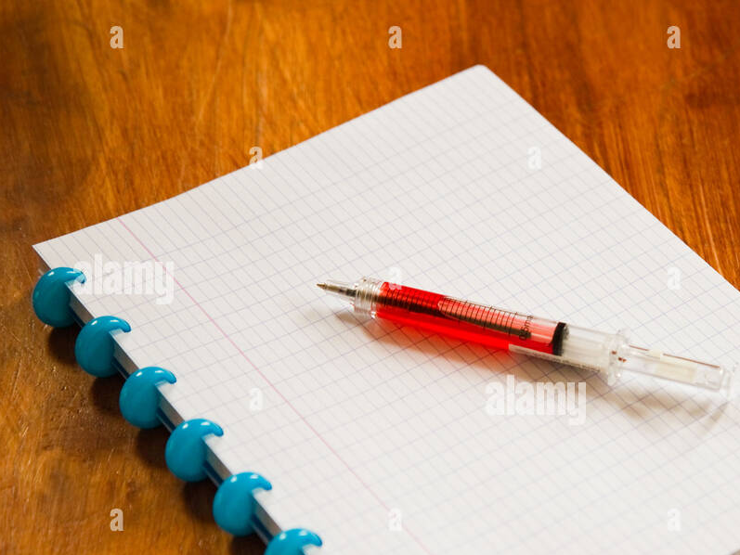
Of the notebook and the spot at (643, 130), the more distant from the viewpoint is the spot at (643, 130).
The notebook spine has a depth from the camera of 53.3 cm.
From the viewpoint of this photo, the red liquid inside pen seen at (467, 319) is 57.4 cm away.
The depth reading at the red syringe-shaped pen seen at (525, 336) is 56.9 cm.
